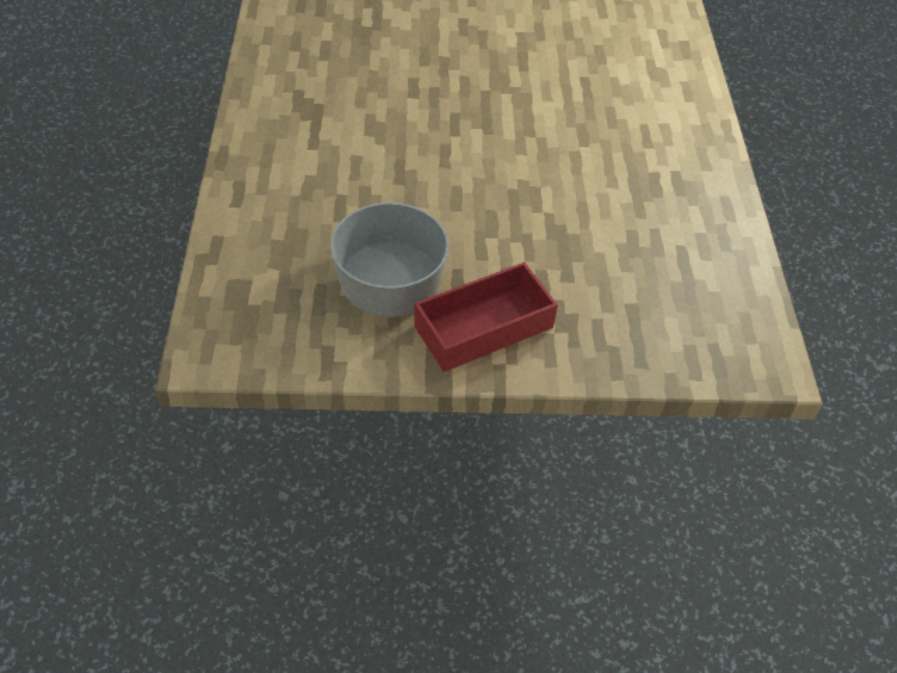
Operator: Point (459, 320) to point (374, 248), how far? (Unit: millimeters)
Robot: 134
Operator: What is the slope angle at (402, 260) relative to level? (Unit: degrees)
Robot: 0
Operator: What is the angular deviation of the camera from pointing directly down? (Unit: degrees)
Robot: 38
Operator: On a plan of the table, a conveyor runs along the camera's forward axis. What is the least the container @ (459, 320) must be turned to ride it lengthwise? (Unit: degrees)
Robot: 59
